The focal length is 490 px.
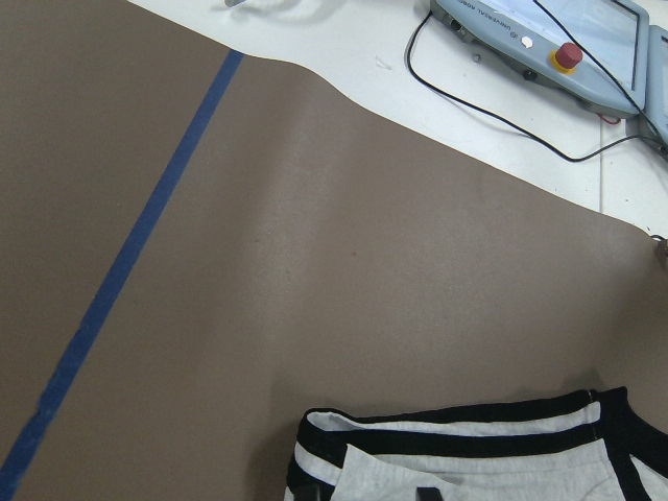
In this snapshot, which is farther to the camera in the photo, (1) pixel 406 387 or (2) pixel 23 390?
(1) pixel 406 387

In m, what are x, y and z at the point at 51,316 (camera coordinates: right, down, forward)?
(-0.140, 0.031, 0.240)

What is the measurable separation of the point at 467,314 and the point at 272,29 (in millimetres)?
365

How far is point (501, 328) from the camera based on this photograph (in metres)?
0.32

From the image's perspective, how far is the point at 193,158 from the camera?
299 mm

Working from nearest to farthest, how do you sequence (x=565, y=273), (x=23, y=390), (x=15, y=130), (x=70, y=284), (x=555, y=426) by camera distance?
(x=23, y=390), (x=70, y=284), (x=15, y=130), (x=555, y=426), (x=565, y=273)

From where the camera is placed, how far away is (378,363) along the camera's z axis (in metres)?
0.28

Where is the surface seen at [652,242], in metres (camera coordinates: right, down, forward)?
(0.259, -0.009, 0.394)

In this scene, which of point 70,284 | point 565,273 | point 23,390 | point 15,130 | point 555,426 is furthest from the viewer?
point 565,273

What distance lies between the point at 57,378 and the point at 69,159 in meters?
0.12

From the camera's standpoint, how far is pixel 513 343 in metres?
0.32

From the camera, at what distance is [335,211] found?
315 millimetres

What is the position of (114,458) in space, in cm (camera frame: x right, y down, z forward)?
(-10.2, 9.5, 22.5)

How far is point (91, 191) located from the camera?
0.27 meters

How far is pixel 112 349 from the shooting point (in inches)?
9.55

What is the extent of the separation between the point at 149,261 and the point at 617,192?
1.748ft

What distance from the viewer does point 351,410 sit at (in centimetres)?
26.8

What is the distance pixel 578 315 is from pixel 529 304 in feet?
0.13

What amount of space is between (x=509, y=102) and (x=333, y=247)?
38.1 cm

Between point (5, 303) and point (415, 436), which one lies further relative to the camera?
point (415, 436)

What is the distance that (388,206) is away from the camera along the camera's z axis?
33.0 cm

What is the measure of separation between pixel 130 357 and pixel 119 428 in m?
0.03

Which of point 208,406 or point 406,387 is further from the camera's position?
point 406,387
